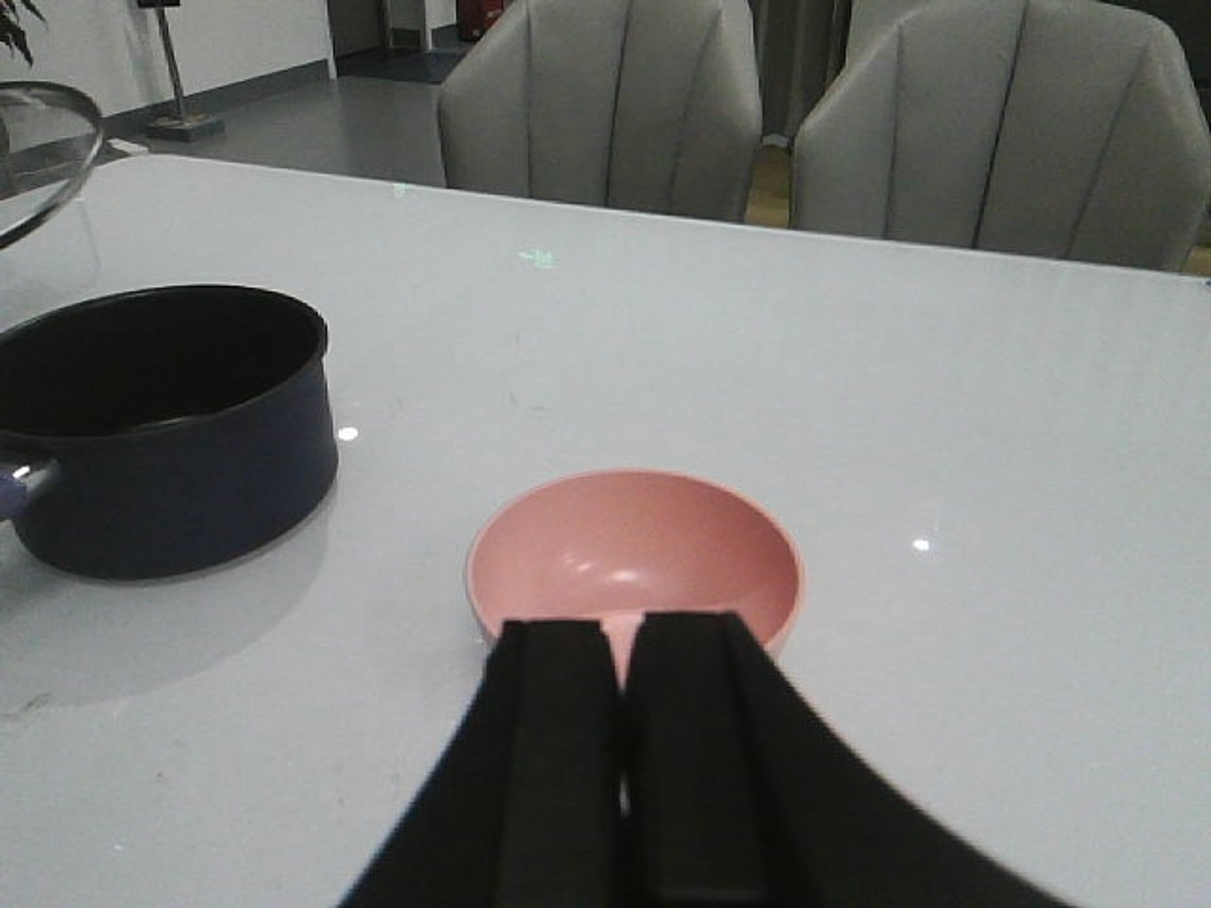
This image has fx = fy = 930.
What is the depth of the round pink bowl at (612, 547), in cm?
39.0
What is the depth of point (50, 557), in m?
0.45
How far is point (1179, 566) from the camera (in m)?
0.46
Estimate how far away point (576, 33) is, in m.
1.35
